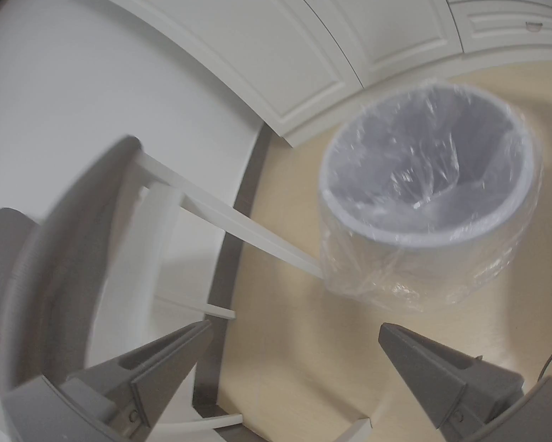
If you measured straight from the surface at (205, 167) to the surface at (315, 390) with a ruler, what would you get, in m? 0.804 metres
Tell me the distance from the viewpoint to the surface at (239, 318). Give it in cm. 55.7 centimetres
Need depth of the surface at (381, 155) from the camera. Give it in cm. 22.6 centimetres
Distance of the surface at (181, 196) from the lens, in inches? 8.1 inches
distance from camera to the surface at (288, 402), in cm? 30.1 centimetres
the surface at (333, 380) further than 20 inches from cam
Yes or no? no
